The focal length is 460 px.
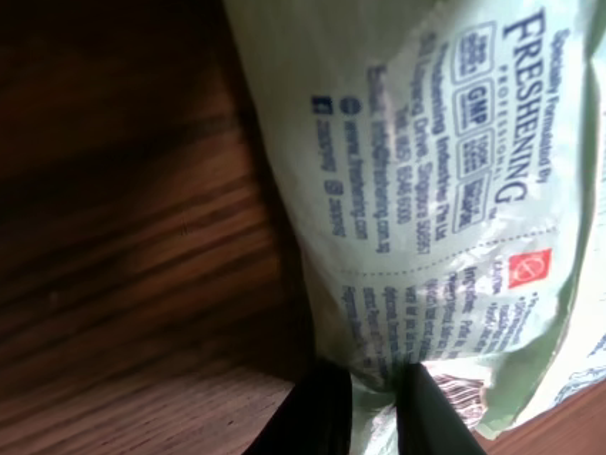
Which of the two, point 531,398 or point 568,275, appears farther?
point 531,398

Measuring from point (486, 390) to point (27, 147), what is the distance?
4.11 inches

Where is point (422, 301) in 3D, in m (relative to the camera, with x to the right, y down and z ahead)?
(0.020, 0.013, 0.077)

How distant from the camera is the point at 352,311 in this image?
77 mm

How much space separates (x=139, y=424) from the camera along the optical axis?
8.5 centimetres

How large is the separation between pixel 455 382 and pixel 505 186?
0.170 ft

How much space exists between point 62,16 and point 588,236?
85 millimetres

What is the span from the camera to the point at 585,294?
0.089 meters

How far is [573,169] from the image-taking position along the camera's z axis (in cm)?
7.0

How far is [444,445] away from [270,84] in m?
0.051

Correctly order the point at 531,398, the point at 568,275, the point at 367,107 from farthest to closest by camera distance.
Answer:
the point at 531,398, the point at 568,275, the point at 367,107

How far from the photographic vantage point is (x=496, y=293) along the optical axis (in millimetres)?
81

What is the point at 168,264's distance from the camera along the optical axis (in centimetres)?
6.7

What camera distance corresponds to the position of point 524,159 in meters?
0.066

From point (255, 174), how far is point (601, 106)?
0.173 feet

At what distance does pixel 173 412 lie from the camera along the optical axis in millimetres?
86

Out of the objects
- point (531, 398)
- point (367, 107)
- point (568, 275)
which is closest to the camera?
point (367, 107)

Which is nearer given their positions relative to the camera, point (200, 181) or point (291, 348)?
point (200, 181)

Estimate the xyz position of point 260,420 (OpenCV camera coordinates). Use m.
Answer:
(-0.008, 0.040, 0.098)

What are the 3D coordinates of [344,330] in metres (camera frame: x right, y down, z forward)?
(0.007, 0.018, 0.080)

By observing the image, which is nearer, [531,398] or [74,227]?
[74,227]

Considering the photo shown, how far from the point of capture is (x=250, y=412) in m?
0.095

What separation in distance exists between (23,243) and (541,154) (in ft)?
0.230
